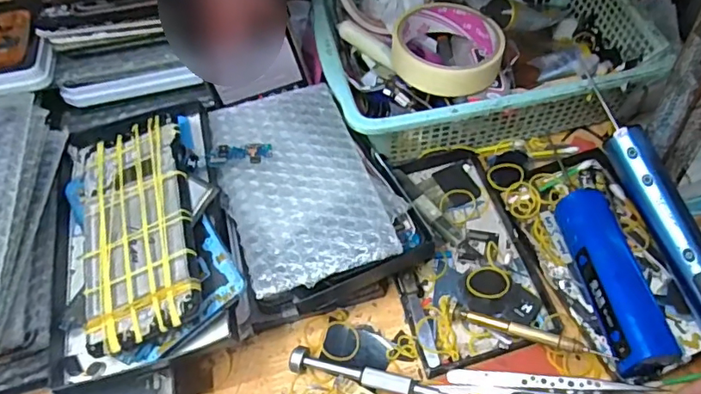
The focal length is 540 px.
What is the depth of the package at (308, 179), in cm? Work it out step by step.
Endpoints: (277, 94), (336, 274)
Actual size ≈ 12.9 cm
Apparent size = √((336 − 277)² + (274 − 94)²) = 189 px
Depth = focal length × actual size ÷ apparent size = 540 × 12.9 ÷ 189 = 36.9 cm
